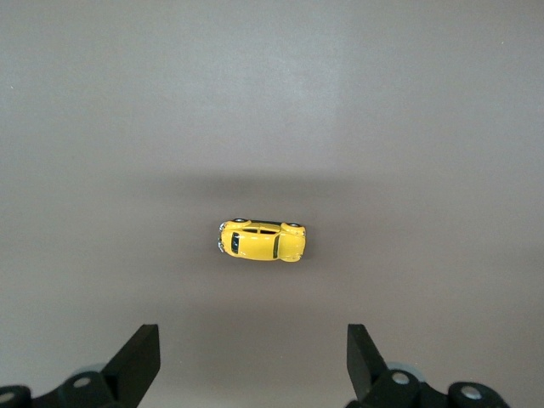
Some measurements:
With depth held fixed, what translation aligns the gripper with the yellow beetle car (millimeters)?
15 millimeters left, then 4 millimeters up
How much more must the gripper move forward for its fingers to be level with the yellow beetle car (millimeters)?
roughly 227 millimeters
